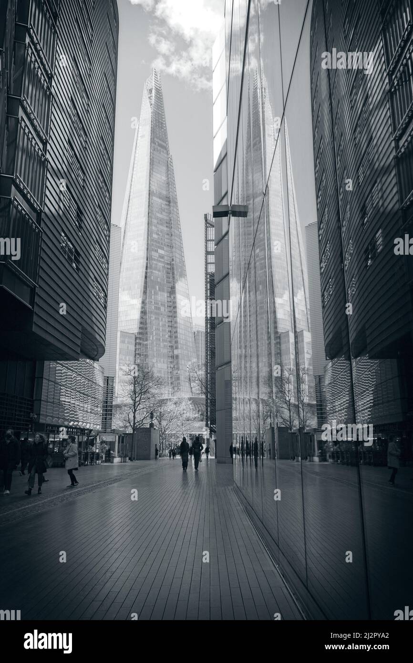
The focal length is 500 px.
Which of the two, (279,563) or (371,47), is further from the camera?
(279,563)

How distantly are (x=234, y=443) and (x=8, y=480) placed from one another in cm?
822

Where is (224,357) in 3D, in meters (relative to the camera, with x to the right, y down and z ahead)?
(1.21, 1.79, 33.66)

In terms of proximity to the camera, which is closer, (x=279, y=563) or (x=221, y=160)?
(x=279, y=563)

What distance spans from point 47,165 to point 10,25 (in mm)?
4689

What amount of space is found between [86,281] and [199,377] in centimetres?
2053

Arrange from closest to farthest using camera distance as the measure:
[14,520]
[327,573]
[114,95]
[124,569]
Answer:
[327,573] < [124,569] < [14,520] < [114,95]

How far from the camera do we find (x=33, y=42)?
51.8 feet

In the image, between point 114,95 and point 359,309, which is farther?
point 114,95

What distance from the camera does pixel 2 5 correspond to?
12500 millimetres

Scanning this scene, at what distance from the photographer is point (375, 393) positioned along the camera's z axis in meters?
2.55

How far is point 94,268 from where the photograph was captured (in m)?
25.4

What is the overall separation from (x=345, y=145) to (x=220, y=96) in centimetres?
3429

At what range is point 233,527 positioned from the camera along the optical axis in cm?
879

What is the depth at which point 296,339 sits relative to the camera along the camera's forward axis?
5312 millimetres

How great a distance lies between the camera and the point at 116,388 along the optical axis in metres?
75.6

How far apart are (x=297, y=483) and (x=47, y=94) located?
55.5 ft

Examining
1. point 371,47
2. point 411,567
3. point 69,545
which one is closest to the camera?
point 411,567

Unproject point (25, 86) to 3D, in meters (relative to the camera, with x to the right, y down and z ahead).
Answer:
(-5.53, -7.50, 15.27)

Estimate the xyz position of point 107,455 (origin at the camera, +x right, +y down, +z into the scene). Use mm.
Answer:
(-8384, 10475, 42062)

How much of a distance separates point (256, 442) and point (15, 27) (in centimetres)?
1404

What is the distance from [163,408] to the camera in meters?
70.4

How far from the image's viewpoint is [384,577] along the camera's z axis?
2447 millimetres
